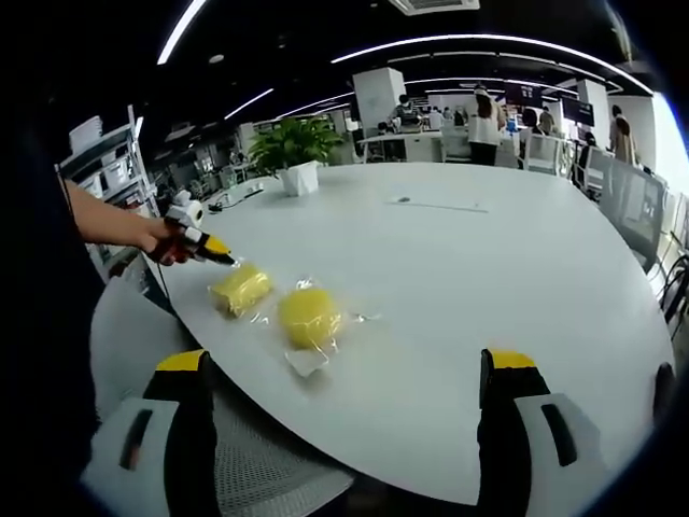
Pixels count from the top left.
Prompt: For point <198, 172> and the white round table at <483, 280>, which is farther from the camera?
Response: point <198, 172>

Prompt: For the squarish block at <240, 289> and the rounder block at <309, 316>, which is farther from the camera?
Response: the squarish block

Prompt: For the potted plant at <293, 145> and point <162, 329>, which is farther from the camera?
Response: the potted plant at <293, 145>

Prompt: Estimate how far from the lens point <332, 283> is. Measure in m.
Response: approximately 0.370 m

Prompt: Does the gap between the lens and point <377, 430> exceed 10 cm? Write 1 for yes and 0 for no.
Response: 1

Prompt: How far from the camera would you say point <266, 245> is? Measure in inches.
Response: approximately 21.8 in

